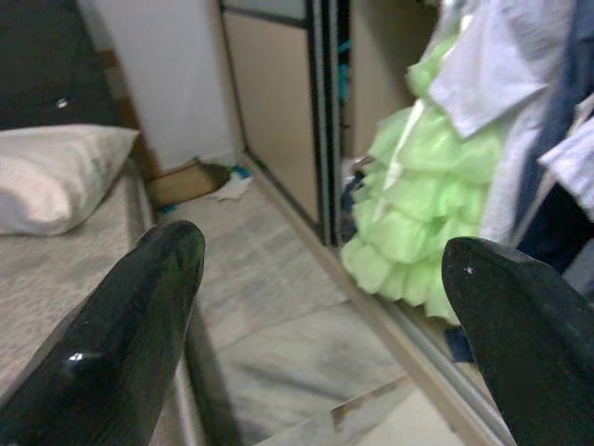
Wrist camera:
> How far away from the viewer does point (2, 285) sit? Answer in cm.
~68.7 cm.
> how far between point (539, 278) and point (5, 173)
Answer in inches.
~38.5 in.
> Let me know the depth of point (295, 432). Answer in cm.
~83.1 cm.
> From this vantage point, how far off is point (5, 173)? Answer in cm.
~78.4 cm.
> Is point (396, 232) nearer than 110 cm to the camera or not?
Yes.
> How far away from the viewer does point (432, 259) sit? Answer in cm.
~72.2 cm.
